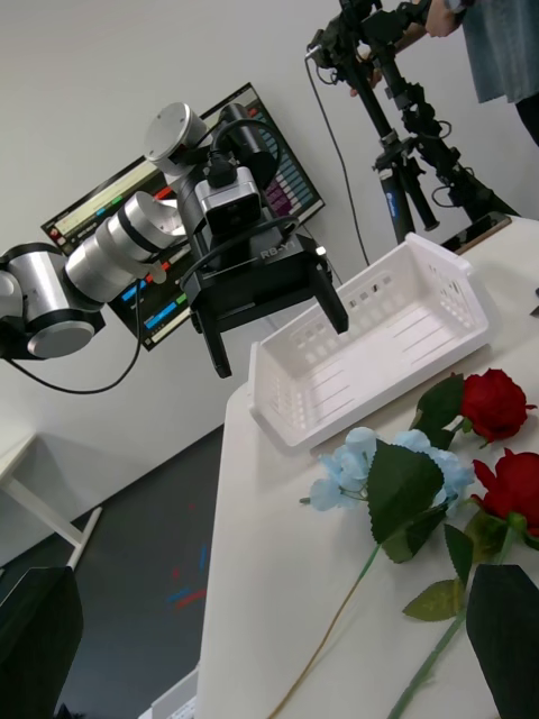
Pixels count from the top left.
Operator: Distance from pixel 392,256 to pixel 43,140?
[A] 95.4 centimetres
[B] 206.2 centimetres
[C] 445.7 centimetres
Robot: B
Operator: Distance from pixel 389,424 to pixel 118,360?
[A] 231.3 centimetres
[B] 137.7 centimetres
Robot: A
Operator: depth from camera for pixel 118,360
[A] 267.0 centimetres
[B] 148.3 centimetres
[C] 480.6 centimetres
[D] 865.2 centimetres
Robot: A
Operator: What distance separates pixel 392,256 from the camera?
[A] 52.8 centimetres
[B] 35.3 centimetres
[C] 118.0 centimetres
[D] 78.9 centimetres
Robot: D
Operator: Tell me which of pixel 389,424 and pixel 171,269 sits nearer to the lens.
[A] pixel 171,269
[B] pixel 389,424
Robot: B
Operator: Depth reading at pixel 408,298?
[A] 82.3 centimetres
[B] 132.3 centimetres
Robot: A
